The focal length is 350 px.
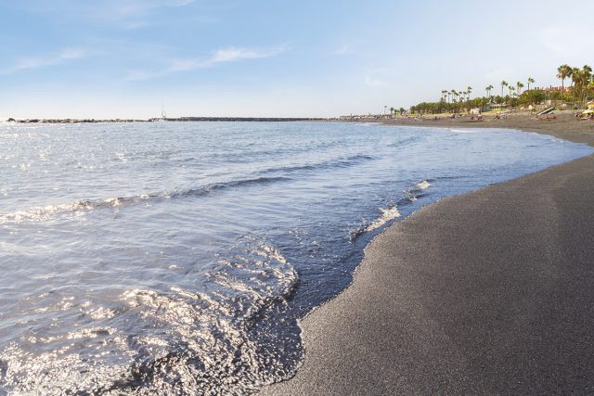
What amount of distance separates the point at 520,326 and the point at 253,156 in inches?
1202

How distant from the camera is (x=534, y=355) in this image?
4.00m

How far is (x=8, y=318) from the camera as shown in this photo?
17.8 feet

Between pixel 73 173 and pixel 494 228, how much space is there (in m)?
24.7

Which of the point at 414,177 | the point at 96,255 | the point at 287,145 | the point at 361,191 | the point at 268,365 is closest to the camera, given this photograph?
the point at 268,365

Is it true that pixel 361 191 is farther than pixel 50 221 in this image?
Yes

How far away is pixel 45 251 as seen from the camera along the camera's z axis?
28.1 ft

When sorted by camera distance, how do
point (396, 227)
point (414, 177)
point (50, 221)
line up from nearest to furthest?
point (396, 227)
point (50, 221)
point (414, 177)

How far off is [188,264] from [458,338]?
5.40 metres

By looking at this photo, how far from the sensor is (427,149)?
37.3 m

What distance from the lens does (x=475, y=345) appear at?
425 centimetres

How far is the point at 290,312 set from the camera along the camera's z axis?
546 cm

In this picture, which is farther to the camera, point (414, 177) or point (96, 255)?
point (414, 177)

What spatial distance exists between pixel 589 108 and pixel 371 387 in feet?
333

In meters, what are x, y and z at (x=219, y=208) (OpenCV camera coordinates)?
(-2.89, 0.38, 13.16)

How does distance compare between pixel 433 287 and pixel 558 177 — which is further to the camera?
pixel 558 177

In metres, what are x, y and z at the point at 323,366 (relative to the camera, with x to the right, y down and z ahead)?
(0.31, 1.95, 4.06)

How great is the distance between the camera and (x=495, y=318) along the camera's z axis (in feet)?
15.9

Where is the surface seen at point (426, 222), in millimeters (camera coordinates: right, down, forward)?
(3698, 689, 10062)

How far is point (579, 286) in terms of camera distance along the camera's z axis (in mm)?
5641

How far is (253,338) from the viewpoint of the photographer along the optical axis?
4.73 m

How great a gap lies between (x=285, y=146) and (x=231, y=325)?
4323 cm

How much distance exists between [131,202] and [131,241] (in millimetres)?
5506
